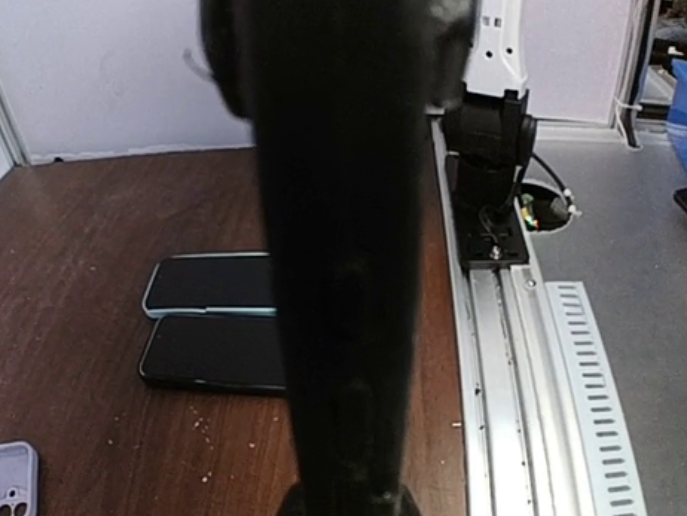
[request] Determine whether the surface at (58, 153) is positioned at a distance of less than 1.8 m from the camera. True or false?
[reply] true
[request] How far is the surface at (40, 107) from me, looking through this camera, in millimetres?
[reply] 725
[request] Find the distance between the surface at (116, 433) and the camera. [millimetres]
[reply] 361
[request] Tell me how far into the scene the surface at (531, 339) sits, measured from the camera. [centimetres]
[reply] 40.0
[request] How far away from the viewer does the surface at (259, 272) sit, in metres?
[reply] 0.473
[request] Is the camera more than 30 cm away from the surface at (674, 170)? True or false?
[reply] true
